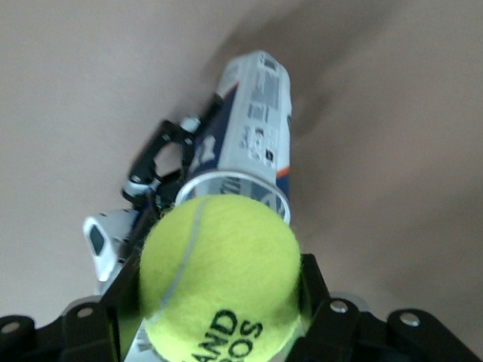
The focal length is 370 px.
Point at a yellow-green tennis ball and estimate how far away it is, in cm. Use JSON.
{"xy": [221, 256], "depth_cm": 12.8}
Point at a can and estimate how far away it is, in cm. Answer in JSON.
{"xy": [242, 150], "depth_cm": 23.1}
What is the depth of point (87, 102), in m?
0.443
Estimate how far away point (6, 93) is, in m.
0.445
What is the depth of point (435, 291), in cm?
58.4
